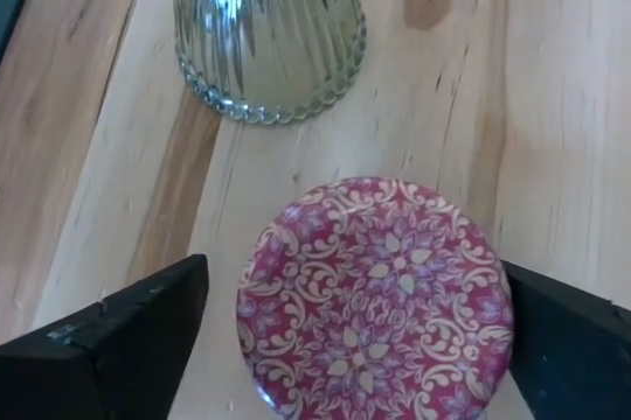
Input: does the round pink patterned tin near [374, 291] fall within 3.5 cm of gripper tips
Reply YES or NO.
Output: YES
